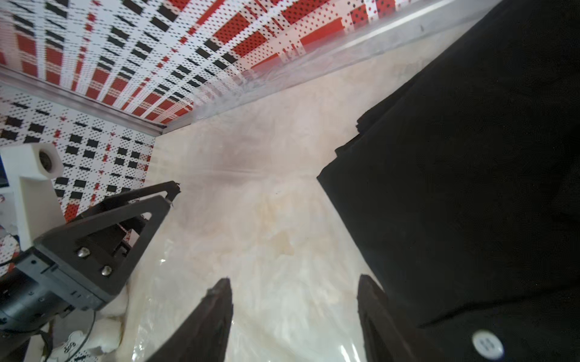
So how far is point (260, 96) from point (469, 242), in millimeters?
about 321 millimeters
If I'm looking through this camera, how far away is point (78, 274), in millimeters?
about 157 millimeters
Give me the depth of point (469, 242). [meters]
about 0.132 meters
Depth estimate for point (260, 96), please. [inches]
about 13.7 inches
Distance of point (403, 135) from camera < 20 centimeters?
yes
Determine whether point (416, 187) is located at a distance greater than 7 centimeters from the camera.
yes
